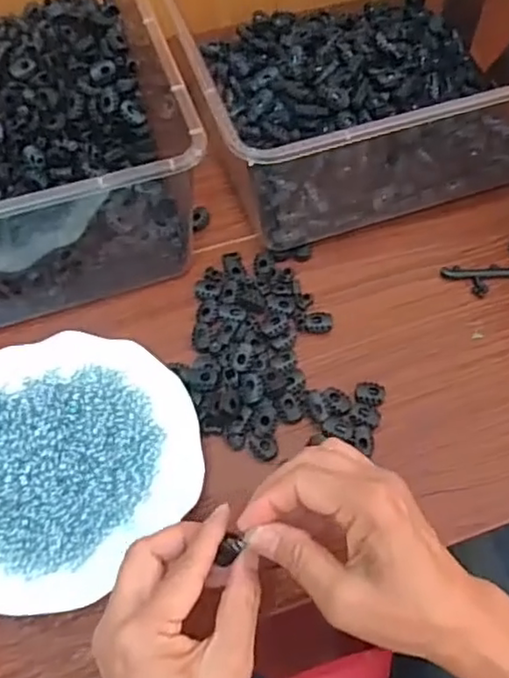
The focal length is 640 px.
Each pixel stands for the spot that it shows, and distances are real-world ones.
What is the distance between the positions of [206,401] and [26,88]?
30.0 centimetres

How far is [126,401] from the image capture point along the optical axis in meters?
0.453

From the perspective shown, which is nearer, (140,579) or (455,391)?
(140,579)

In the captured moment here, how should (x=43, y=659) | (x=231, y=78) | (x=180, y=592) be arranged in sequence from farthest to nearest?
(x=231, y=78), (x=43, y=659), (x=180, y=592)

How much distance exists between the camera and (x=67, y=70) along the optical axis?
53.5 cm

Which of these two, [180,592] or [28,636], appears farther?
[28,636]

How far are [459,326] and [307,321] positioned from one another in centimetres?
12.1

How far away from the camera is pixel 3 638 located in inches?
15.99

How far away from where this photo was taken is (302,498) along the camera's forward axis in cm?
32.9

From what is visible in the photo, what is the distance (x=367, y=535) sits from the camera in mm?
309

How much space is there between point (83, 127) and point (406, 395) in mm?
349

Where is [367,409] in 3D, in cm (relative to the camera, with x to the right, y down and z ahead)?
(8.2, 5.1, 45.6)

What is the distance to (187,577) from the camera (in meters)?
0.331

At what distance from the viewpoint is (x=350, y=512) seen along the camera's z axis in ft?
1.029

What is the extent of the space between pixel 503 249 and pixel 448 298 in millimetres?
70

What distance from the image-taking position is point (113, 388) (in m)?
0.458

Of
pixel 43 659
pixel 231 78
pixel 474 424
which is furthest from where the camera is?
pixel 231 78

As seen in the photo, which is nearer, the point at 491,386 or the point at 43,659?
the point at 43,659

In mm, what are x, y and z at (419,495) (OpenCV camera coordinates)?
(112, 106, 429)

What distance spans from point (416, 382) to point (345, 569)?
0.627 ft

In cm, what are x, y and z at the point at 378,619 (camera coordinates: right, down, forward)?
(5.9, 13.4, 30.4)

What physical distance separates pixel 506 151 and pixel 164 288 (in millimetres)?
319

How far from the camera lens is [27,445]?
43.2 cm
